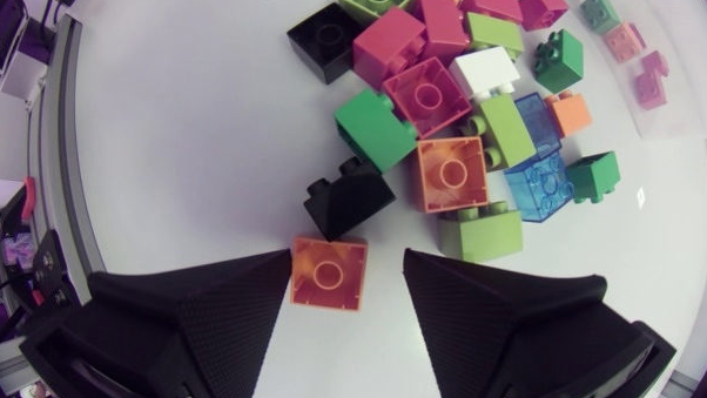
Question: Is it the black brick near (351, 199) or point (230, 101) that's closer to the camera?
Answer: The black brick near (351, 199).

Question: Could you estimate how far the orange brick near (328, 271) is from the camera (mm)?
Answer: 115mm.

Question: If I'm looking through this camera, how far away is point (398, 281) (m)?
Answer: 0.134m.

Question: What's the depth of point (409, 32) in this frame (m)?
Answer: 0.102m.

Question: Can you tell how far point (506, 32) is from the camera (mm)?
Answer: 102mm.

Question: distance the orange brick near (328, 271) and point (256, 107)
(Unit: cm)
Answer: 9.5cm.

